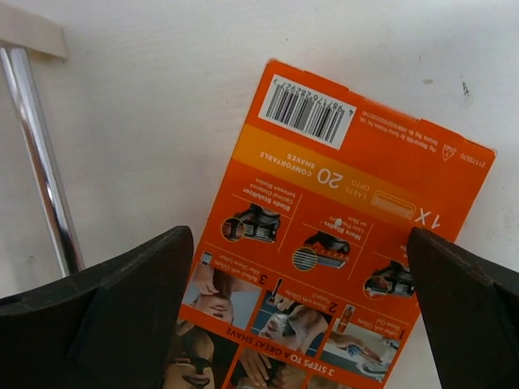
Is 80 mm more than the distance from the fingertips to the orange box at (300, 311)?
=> yes
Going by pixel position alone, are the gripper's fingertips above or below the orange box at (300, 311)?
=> above
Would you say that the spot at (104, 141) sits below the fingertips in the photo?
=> no
